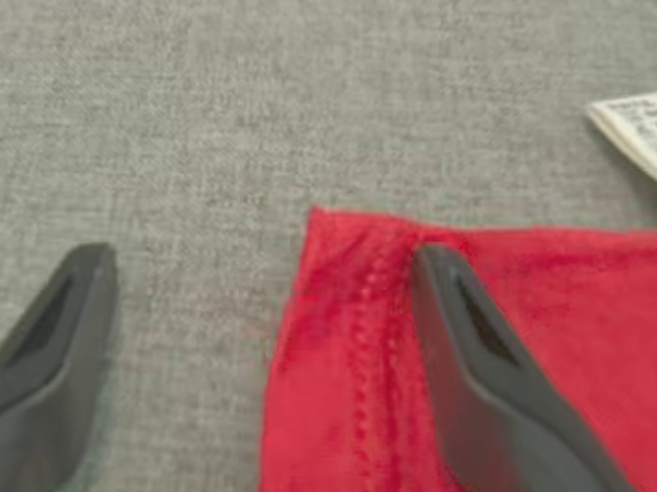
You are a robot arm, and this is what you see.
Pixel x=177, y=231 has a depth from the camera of 10.8 cm.
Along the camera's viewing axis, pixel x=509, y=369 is 8.6 cm out.
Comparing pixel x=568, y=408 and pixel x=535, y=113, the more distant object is pixel x=535, y=113.
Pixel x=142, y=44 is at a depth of 12.9 cm.
